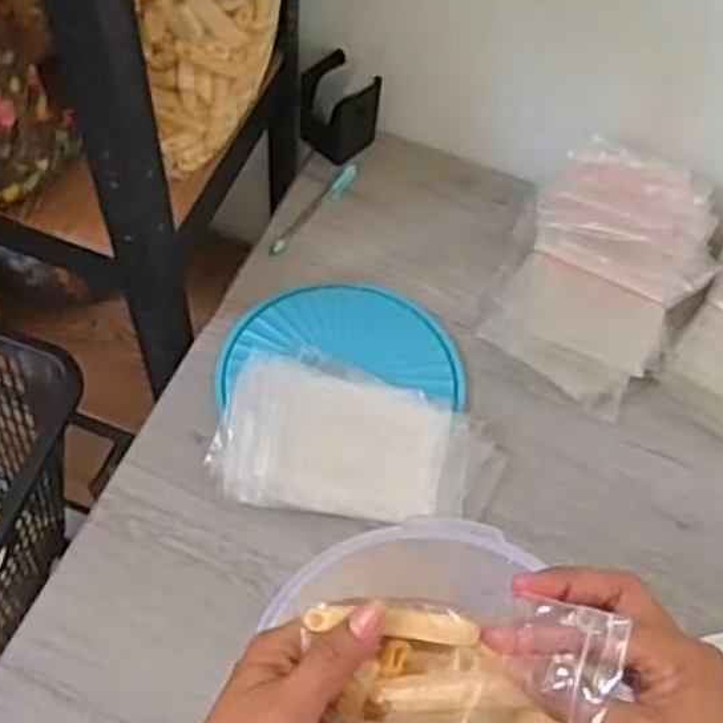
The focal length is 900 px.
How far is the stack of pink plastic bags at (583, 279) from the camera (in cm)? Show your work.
Edge pixels: (678, 164), (539, 374)
Actual span parallel to the image plane: about 21.3 cm
Span in pixels = sqrt((678 - 539)^2 + (374 - 164)^2) = 252 px
Distance = focal length * actual span / span in pixels = 900 * 21.3 / 252 = 76.1 cm
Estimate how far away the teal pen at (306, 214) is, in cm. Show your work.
Edge pixels: (357, 164), (271, 255)
Actual span parallel to the image plane: about 12.1 cm
Span in pixels = sqrt((357 - 271)^2 + (255 - 164)^2) = 125 px
Distance = focal length * actual span / span in pixels = 900 * 12.1 / 125 = 87.1 cm
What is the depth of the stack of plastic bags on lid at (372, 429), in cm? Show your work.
Edge pixels: (220, 419), (492, 489)
Actual span parallel to the image plane: about 22.9 cm
Span in pixels = sqrt((492 - 220)^2 + (489 - 419)^2) = 281 px
Distance = focal length * actual span / span in pixels = 900 * 22.9 / 281 = 73.3 cm
